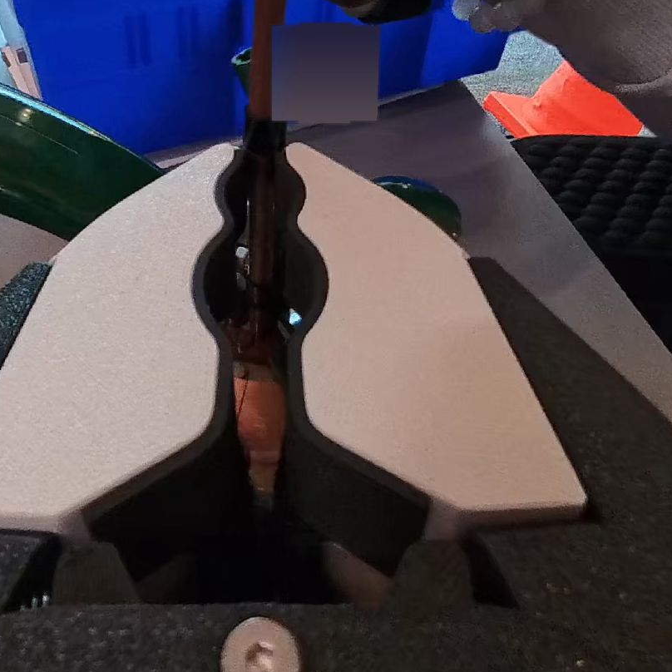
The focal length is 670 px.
Say which is more distant from the camera: point (86, 178) or point (412, 346).
Point (86, 178) is farther.
Checking: how far is point (526, 66) from my camera right now? (Unit: centimetres) A rough figure will do.
Its depth is about 183 centimetres.
what is distance of point (27, 575) to the camera
(Unit: centimetres) A rough figure will do.
6 centimetres.
Check whether point (522, 647) lies at a greater depth than point (528, 402). (Y/N)
N
Say the depth of point (649, 471). (Unit: centimetres) A rough figure will do.
The camera is 8 centimetres from point (649, 471).
